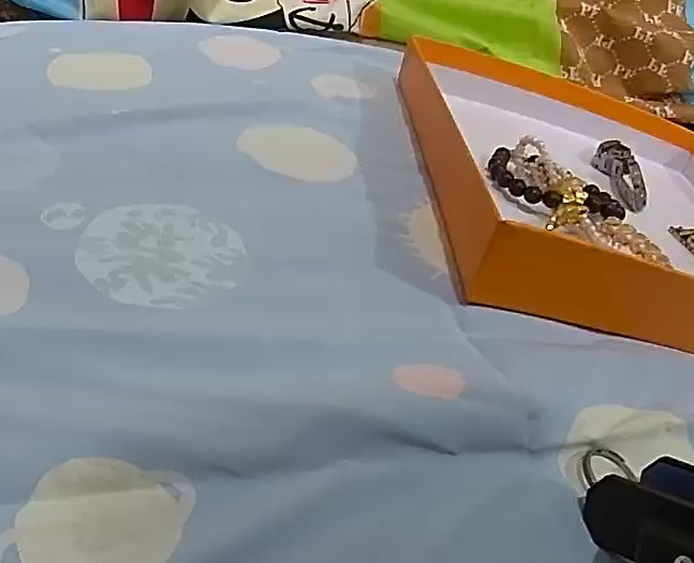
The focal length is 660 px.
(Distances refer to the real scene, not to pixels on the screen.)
point-to-point distance point (x=25, y=457)–point (x=334, y=231) = 5.1 in.
viewer distance to point (x=393, y=1) = 17.8 in.
depth reading for point (x=369, y=334) = 7.4 in.
